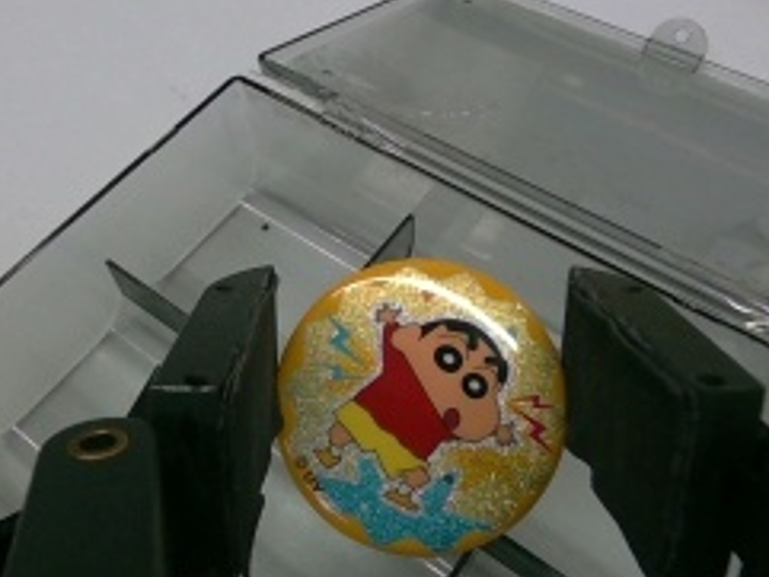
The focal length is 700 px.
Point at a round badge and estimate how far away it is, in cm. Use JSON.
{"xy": [422, 396], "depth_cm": 8.6}
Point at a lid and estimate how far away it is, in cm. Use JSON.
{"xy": [697, 135], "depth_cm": 22.7}
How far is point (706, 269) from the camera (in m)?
0.153
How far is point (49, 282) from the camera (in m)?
0.173
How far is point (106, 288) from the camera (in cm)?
19.2
